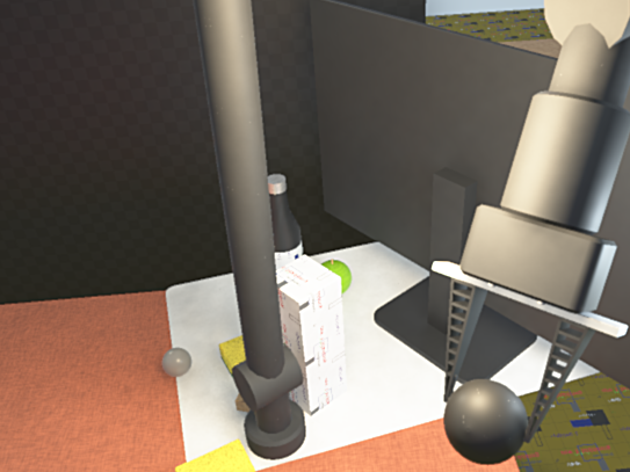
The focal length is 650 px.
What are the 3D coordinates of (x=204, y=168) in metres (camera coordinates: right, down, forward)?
(-0.229, -0.140, 1.360)

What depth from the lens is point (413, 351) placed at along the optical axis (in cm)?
98.3

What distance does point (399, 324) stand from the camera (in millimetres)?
1022

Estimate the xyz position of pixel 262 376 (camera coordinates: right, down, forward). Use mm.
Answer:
(-62, 167, 774)

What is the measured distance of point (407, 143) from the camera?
923mm

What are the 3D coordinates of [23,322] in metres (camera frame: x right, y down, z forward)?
(-0.486, 0.145, 1.109)

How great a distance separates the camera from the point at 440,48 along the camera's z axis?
0.802 m

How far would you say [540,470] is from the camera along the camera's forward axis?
1699 millimetres

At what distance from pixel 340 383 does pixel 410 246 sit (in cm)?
24.6

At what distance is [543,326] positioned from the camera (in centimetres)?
85.8

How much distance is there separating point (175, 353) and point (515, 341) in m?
0.507

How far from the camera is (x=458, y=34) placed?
772 millimetres

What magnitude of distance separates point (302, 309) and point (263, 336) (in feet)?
0.236

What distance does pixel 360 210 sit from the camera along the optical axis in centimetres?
108.5

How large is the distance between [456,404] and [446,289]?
1.733ft

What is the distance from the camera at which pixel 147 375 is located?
987mm
